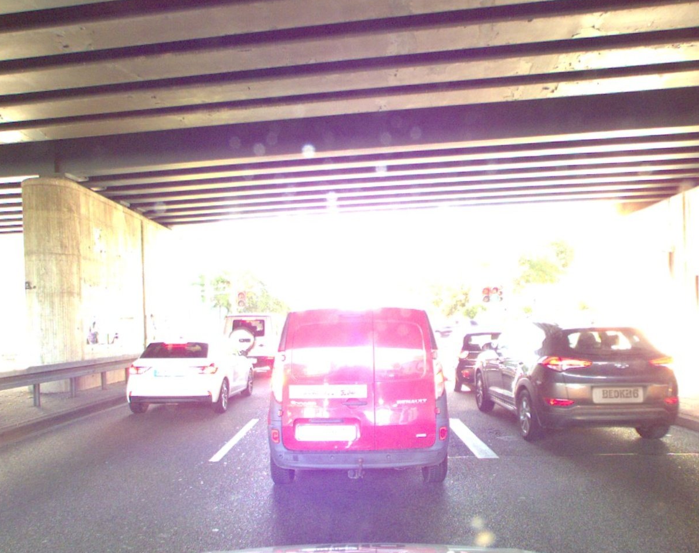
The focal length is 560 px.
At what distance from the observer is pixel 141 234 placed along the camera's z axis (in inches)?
668

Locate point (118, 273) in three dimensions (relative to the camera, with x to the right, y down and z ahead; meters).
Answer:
(-6.17, -0.03, 15.04)

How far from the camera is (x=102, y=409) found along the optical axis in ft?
34.8

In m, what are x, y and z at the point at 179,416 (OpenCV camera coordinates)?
(-3.03, 2.47, 9.80)

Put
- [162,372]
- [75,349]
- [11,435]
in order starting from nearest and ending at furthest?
[11,435] → [162,372] → [75,349]

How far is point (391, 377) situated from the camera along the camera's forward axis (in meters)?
5.14

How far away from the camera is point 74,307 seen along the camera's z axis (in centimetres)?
1275

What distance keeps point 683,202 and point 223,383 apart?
12466mm

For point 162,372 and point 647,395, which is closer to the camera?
point 647,395

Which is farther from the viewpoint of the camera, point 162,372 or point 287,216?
point 287,216

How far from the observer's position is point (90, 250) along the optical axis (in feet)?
44.6

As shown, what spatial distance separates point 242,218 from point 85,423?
1167cm

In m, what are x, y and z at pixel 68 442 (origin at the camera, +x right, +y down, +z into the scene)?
(-3.95, 2.30, 7.69)

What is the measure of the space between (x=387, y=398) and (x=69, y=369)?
320 inches

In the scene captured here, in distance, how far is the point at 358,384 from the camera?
203 inches

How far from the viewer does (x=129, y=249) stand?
15924 mm

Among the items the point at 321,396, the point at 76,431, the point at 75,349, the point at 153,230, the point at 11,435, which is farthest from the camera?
the point at 153,230

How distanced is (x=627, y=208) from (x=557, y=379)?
14389mm

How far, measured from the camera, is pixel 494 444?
715cm

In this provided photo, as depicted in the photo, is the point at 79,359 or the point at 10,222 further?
the point at 10,222

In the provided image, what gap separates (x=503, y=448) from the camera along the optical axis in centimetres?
689

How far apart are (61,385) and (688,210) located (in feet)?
51.8

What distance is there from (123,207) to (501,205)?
11.5 m
